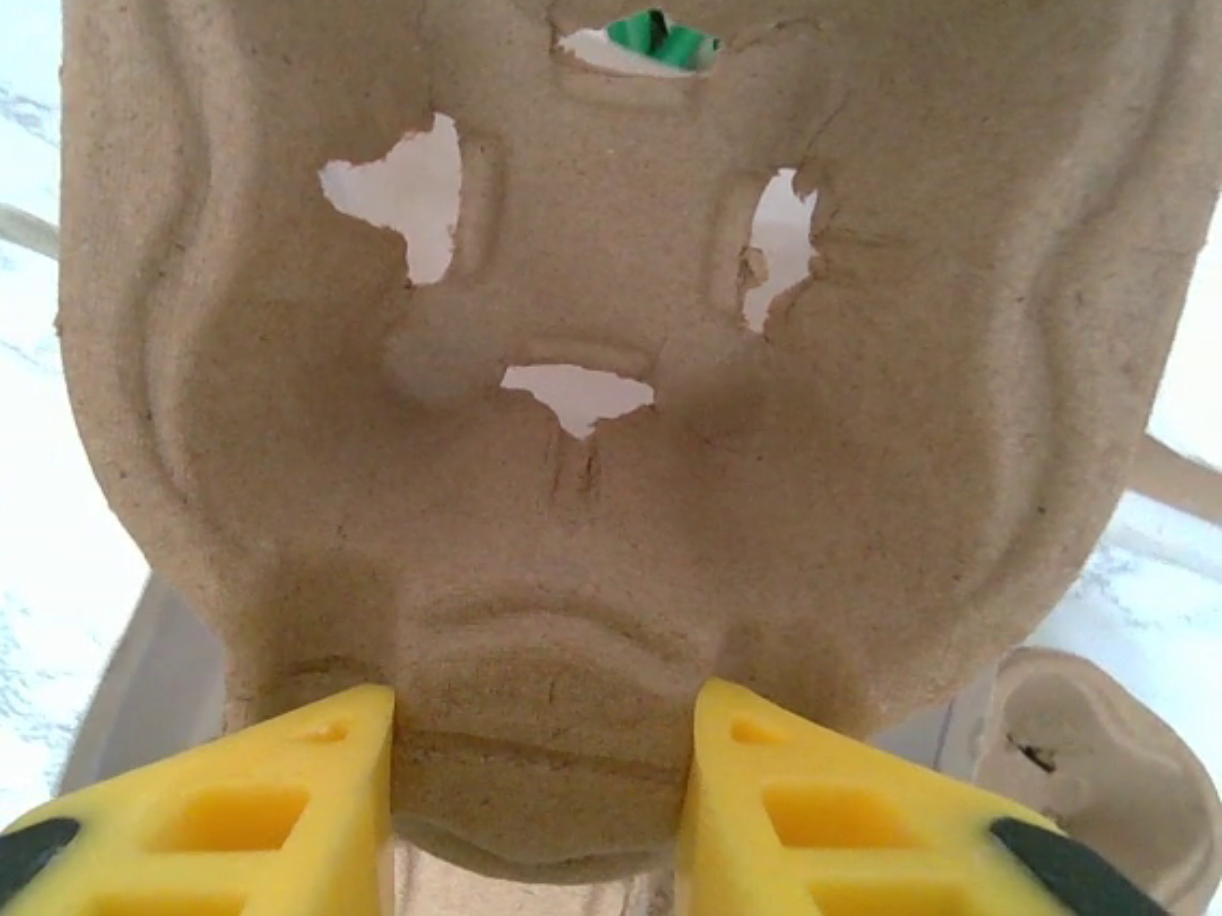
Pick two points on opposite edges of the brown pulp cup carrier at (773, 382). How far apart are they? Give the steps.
Actual size ≈ 10.5 cm
Opposite edges: (70, 382), (1156, 382)
Size in the image = 1156 - 70 = 1086 px
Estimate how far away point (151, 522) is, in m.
0.087
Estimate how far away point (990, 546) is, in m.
0.087
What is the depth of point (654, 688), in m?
0.087
